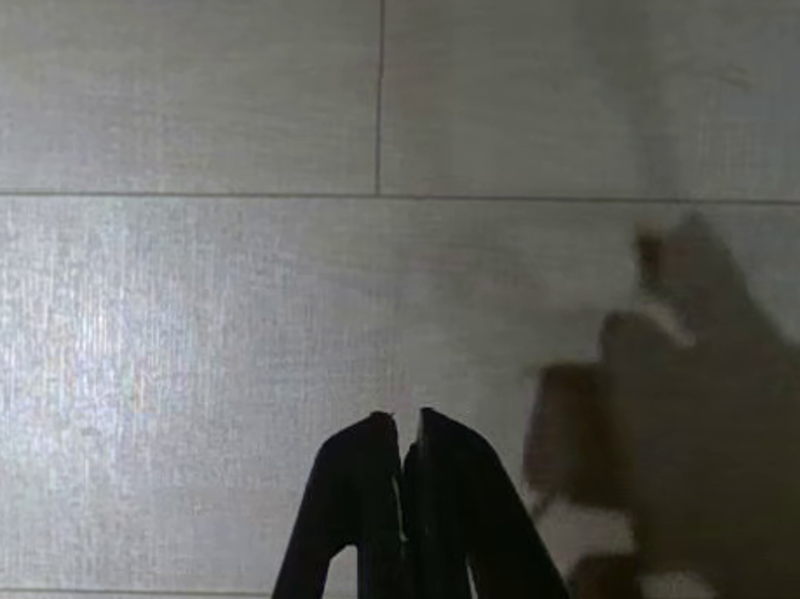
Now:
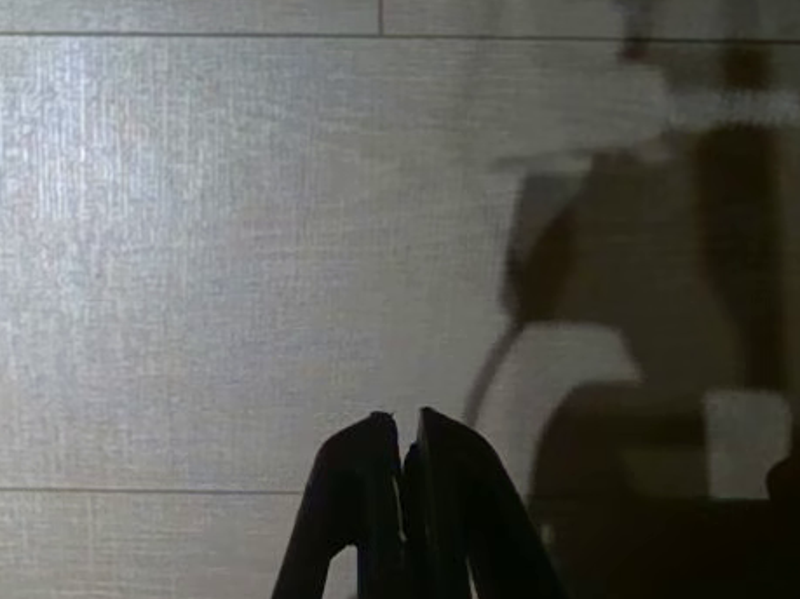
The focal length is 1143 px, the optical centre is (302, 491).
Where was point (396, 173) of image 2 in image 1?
[392, 310]
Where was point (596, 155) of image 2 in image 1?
[564, 294]
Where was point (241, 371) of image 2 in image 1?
[256, 482]
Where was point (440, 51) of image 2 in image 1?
[428, 209]
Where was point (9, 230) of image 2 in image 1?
[55, 358]
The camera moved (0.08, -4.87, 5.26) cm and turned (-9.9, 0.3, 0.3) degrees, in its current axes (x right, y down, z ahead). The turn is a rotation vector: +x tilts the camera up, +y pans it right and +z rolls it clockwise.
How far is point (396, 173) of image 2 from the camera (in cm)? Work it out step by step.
Same point in image 1: (392, 310)
Lens distortion: small
Corrected for the turn = (392, 310) rotated by (9.9, -0.3, -0.3) degrees = (388, 99)
Parallax in y = 99 - 173 = -74 px
Pixels from centre = 99 - 491 = -392 px
Depth = (focal length * move down - pixels from centre * move ahead) / parallax = (1143 * (-4.87) - (-392) * 5.26) / (-74) = (-5566.41 - (-2061.92)) / (-74) = -3504.49 / (-74) = 47.4 cm
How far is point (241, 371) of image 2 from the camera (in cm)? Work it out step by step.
Same point in image 1: (256, 482)
Lens distortion: small
Corrected for the turn = (256, 482) rotated by (9.9, -0.3, -0.3) degrees = (249, 282)
Parallax in y = 282 - 371 = -89 px
Pixels from centre = 282 - 491 = -209 px
Depth = (focal length * move down - pixels from centre * move ahead) / parallax = (1143 * (-4.87) - (-209) * 5.26) / (-89) = (-5566.41 - (-1099.34)) / (-89) = -4467.07 / (-89) = 50.2 cm
